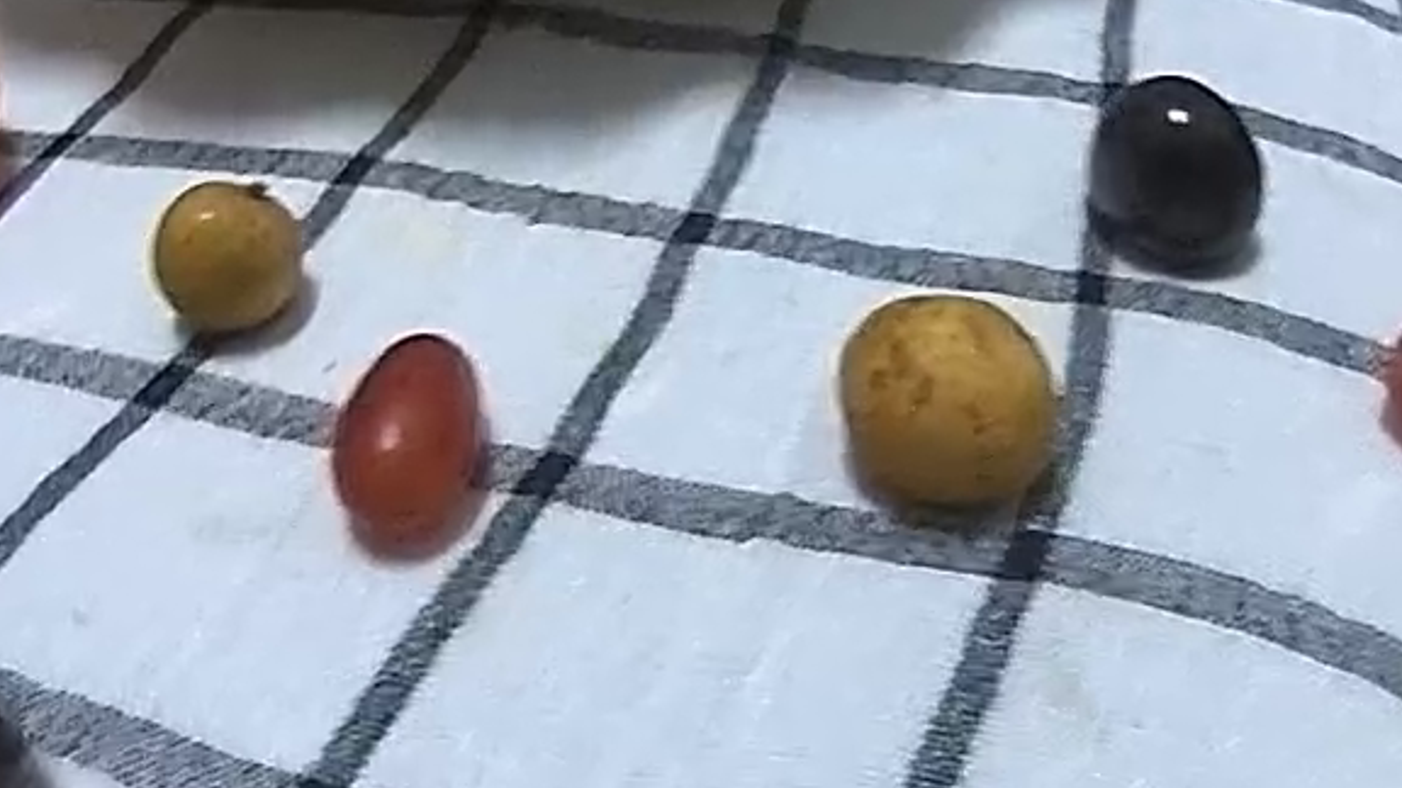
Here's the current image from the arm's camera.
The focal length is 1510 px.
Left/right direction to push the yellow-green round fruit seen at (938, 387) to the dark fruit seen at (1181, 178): right.
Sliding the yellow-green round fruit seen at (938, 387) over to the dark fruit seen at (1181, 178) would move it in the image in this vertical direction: up.
